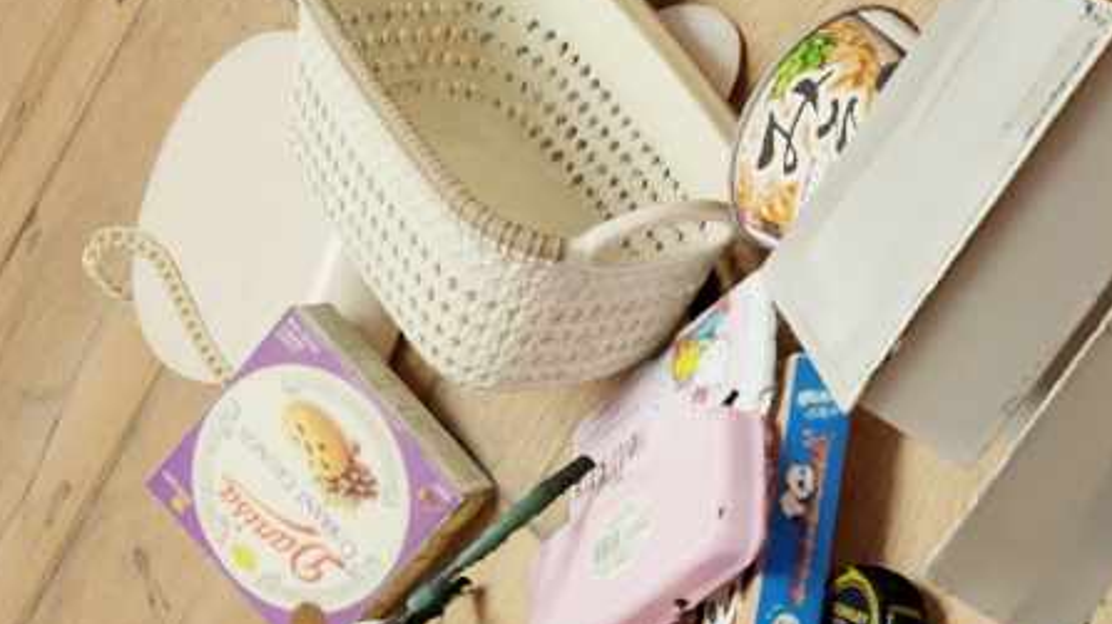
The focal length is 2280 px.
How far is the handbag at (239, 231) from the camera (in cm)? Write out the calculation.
Edge pixels: (277, 31), (387, 360)
Actual size ≈ 20.3 cm
Apparent size = √((387 − 277)² + (360 − 31)²) = 347 px
Distance = focal length × actual size / apparent size = 2280 × 20.3 / 347 = 133.4 cm
